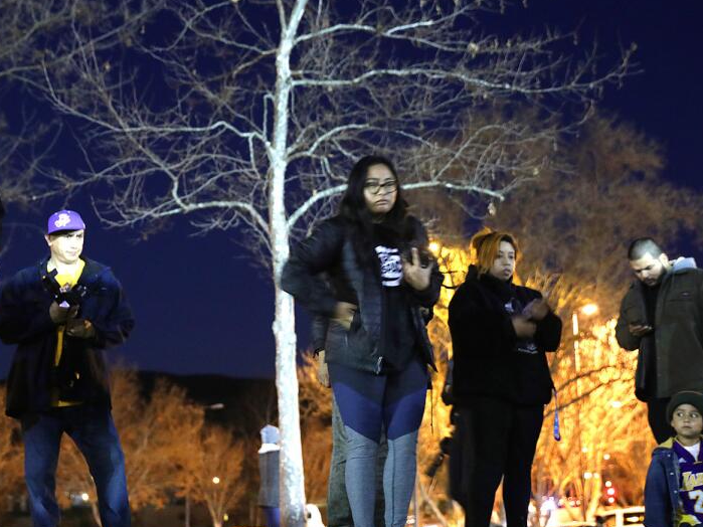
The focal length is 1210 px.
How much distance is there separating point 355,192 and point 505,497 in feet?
8.25

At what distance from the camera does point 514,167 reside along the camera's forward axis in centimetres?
2035

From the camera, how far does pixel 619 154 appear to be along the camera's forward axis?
106 feet

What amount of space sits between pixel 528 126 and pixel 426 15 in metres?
3.05

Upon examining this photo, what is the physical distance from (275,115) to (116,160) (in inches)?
108

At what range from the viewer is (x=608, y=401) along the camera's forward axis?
31.7 m

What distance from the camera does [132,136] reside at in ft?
64.5

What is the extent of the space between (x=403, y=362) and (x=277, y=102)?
539 inches

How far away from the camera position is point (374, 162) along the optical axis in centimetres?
712

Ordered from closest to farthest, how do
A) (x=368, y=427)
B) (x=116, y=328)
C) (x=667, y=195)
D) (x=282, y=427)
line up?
(x=368, y=427) < (x=116, y=328) < (x=282, y=427) < (x=667, y=195)

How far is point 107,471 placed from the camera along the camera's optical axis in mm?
7735

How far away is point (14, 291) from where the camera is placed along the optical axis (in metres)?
7.83

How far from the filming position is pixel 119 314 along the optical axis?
26.2 ft

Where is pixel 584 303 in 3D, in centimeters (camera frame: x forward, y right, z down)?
(2935, 554, 94)

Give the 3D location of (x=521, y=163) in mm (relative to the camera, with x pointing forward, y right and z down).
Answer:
(21205, 2941, -1742)

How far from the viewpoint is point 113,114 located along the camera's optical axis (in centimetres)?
1956

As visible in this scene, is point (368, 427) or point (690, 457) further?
point (690, 457)

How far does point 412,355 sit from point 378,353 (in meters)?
0.27

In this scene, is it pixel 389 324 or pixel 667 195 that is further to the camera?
pixel 667 195

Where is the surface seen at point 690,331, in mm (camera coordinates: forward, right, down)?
(9038, 2463, 490)

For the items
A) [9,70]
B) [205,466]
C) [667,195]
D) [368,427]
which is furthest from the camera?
[205,466]

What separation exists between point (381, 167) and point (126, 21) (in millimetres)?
15415

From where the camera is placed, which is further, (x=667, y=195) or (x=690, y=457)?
(x=667, y=195)
